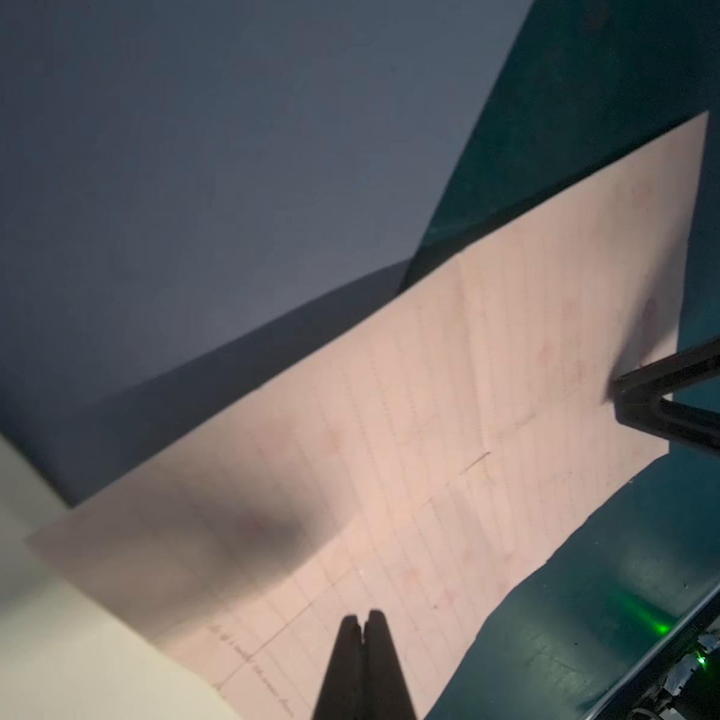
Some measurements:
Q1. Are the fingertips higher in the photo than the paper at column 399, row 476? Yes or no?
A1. no

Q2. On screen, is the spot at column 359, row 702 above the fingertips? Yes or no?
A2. no

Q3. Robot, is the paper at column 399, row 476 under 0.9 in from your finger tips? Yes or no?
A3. no

